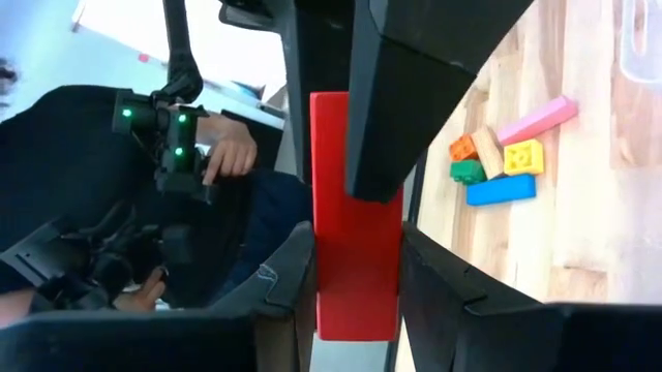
farther item, the surface at (336, 249) vs the surface at (256, 88)	the surface at (256, 88)
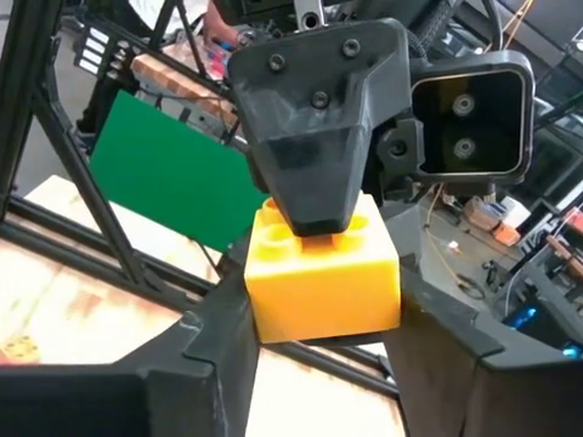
farther item, the surface at (341, 250) vs the surface at (28, 47)	the surface at (28, 47)
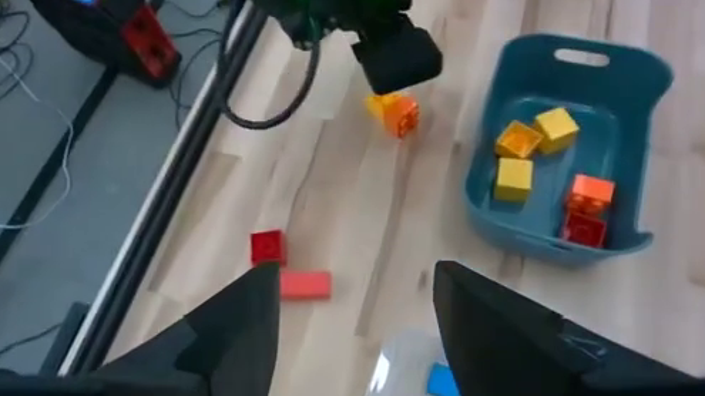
farther item, the surface at (34, 19) vs the surface at (10, 302)	the surface at (34, 19)
